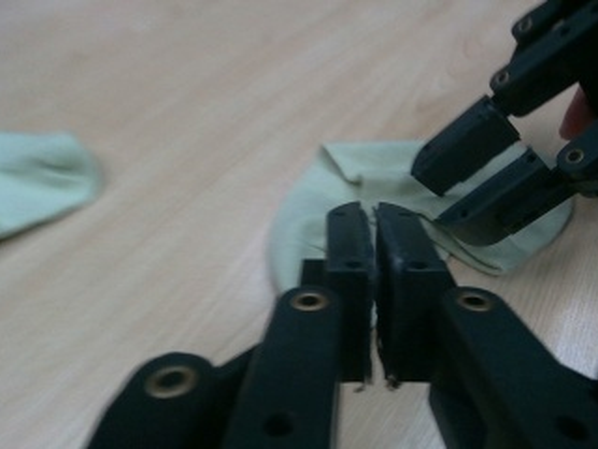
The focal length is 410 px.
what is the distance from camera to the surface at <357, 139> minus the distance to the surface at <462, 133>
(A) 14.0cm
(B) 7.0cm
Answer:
(B) 7.0cm
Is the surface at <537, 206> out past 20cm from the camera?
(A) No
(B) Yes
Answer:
(A) No
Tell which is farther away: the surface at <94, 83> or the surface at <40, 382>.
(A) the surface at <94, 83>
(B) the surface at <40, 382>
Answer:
(A) the surface at <94, 83>
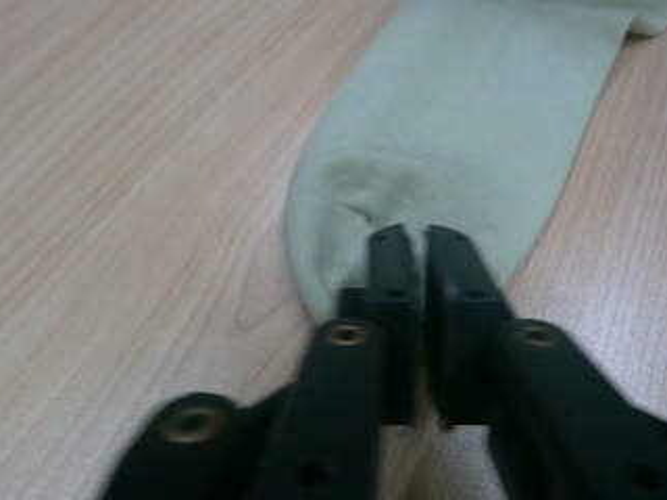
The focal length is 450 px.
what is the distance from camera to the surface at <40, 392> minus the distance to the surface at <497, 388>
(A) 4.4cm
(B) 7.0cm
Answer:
(A) 4.4cm
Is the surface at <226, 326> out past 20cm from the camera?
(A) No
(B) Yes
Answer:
(A) No
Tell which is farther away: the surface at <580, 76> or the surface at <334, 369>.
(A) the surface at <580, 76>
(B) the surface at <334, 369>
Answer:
(A) the surface at <580, 76>
